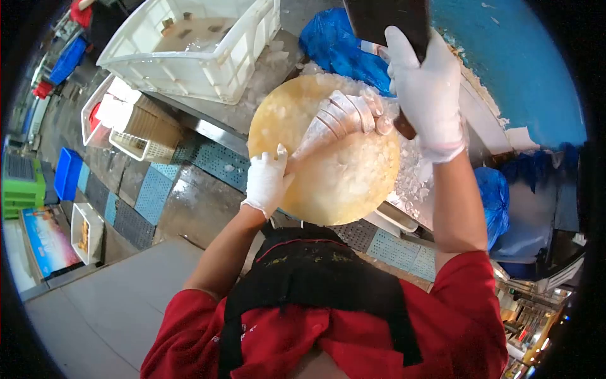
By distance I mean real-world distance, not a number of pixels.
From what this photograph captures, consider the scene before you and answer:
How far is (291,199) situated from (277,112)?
0.217 metres

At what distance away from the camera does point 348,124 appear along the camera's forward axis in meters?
0.439

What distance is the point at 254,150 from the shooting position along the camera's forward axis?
451mm

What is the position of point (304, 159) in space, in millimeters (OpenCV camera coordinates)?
(20, -74, 451)

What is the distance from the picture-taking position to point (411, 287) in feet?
0.650

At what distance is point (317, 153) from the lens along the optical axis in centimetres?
45.3

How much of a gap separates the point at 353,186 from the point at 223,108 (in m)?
0.409

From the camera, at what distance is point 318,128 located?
17.19 inches

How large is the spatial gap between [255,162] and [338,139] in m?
0.201

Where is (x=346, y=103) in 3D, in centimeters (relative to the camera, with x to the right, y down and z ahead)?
(12.4, -21.4, 43.0)

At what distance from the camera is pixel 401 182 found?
1.702 feet

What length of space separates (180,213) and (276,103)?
1.175 metres

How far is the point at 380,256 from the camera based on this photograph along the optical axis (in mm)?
1249

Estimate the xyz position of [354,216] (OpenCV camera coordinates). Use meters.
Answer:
(0.147, 0.064, 0.469)

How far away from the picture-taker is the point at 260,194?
1.183 feet

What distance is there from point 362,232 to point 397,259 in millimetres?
399

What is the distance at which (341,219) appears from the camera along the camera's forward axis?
0.463m
